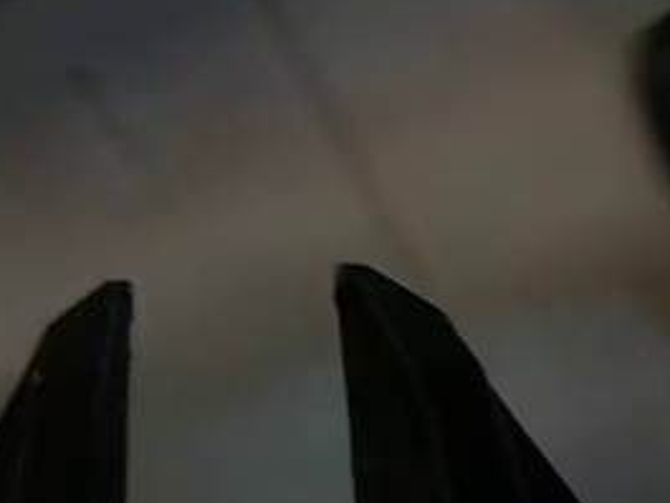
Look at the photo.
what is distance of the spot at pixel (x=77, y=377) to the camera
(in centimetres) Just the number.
9.1
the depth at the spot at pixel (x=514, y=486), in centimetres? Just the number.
8.2
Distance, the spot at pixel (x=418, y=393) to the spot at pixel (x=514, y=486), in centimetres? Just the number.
1.1
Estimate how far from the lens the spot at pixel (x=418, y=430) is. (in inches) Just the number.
3.4
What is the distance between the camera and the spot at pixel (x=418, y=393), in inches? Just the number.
3.5
